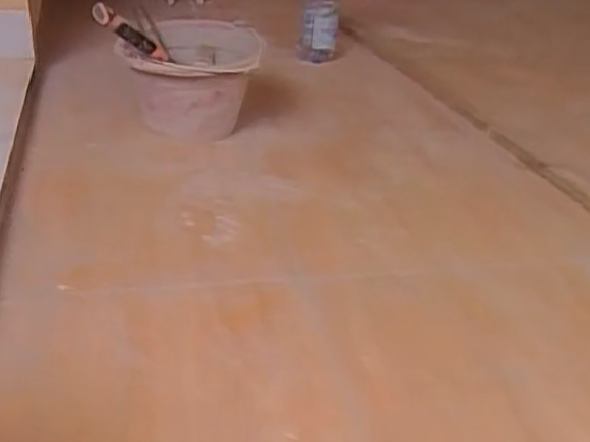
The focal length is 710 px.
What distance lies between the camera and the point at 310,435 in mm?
692

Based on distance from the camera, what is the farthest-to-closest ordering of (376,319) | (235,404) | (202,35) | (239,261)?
(202,35), (239,261), (376,319), (235,404)

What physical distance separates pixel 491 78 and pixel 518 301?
66.9cm

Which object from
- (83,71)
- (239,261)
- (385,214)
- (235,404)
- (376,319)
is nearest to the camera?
(235,404)

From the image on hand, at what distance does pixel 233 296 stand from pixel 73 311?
192 mm

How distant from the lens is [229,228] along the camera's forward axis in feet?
3.18

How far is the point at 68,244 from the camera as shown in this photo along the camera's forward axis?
923 mm

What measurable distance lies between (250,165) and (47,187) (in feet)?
1.01

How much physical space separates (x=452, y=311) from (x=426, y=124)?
0.48 meters

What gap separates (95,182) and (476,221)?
1.824 ft

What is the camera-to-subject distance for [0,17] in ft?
4.26

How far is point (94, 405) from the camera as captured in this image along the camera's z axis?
705 millimetres

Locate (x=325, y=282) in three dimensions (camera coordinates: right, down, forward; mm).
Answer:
(34, 76, 878)

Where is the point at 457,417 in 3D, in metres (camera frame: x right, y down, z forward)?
(0.156, 0.192, 0.716)

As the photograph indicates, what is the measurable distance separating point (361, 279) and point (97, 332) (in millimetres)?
328

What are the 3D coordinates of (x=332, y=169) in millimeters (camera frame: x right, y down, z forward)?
(54, -79, 1104)

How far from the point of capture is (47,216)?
38.04 inches

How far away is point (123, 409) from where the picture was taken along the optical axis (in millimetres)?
704

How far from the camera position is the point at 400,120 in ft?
4.19

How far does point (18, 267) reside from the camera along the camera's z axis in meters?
0.86

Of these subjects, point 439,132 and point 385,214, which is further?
point 439,132

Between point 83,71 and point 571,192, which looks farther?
point 83,71

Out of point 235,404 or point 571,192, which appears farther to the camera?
point 571,192
